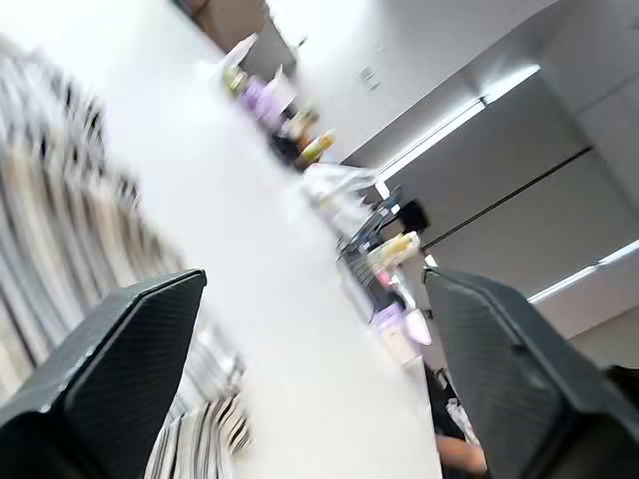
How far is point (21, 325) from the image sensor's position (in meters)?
0.15

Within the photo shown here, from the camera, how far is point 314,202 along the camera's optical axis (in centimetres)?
95.0

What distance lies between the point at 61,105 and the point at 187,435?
288 mm

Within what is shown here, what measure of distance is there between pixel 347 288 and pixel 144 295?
682 millimetres

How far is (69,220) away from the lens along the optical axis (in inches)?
8.40

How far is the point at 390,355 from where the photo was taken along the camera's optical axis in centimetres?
70.4

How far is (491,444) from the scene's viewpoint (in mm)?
66

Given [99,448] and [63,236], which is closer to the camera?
[99,448]

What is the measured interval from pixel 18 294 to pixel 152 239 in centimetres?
11.7

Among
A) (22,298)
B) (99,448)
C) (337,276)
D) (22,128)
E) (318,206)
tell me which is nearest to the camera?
(99,448)

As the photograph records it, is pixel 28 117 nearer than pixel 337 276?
Yes

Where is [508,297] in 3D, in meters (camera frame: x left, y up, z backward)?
(-0.043, -0.009, -0.068)

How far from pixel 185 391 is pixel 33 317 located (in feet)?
0.33

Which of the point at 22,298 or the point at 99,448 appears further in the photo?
the point at 22,298

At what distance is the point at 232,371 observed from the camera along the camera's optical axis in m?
0.26

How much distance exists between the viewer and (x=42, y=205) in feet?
0.66

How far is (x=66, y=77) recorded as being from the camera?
28.2cm

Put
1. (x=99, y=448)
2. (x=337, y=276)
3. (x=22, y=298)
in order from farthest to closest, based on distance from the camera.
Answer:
1. (x=337, y=276)
2. (x=22, y=298)
3. (x=99, y=448)

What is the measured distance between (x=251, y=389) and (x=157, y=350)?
22.1 cm

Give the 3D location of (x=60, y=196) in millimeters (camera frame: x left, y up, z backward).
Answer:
(184, 44, -217)

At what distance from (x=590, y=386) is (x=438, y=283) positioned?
0.04 meters

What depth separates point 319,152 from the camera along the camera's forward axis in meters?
1.17

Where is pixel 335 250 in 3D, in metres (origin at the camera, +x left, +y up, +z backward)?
(-0.054, 0.020, -0.865)
